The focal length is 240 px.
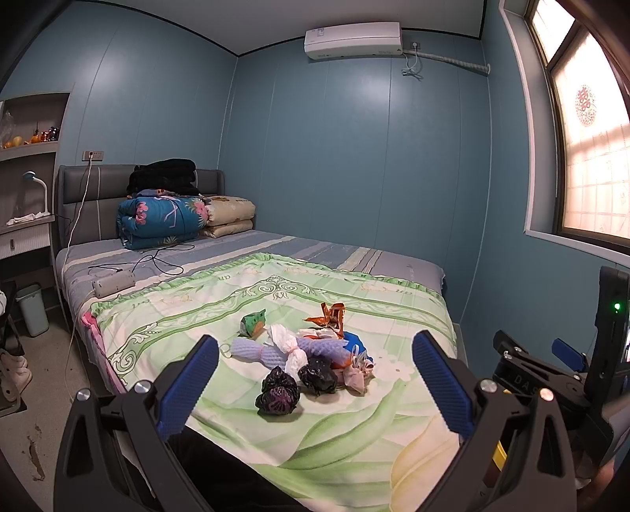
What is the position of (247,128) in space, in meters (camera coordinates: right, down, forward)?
(-0.734, -1.514, 2.256)

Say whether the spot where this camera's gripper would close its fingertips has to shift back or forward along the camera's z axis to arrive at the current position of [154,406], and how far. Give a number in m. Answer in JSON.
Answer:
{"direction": "back", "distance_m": 0.067}

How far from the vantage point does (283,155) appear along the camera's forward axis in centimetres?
214.8

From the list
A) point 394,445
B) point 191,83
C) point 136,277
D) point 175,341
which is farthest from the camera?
point 191,83

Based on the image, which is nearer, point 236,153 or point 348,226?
point 348,226

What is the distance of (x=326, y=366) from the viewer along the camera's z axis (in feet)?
1.343

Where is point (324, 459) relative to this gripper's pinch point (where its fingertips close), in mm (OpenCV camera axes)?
(13, 235, 131)

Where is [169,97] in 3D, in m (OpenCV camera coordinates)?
(-1.426, -1.668, 1.599)

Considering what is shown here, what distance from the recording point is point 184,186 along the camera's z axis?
158.8 centimetres

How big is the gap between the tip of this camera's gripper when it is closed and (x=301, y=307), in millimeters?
644

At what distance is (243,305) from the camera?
0.734 metres

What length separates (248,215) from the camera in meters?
2.234

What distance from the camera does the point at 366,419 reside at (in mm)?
339

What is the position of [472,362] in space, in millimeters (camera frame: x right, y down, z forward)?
(956, 573, 1167)

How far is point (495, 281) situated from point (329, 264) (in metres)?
1.028

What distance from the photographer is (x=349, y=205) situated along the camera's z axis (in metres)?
1.988

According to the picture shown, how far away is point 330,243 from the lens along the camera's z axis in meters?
2.038

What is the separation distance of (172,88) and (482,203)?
117.87 inches

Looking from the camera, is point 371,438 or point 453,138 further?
point 453,138

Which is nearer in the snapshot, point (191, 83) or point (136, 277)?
point (136, 277)

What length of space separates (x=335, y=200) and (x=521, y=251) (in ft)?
5.028

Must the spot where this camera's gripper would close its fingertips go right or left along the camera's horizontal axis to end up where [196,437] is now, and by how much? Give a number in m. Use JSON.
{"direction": "left", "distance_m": 0.170}

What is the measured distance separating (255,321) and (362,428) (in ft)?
1.166

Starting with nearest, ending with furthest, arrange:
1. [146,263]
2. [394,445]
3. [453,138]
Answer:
[394,445] < [146,263] < [453,138]

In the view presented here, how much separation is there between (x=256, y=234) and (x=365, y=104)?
154.7 centimetres

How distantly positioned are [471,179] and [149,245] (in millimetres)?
2404

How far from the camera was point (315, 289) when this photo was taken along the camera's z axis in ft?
2.980
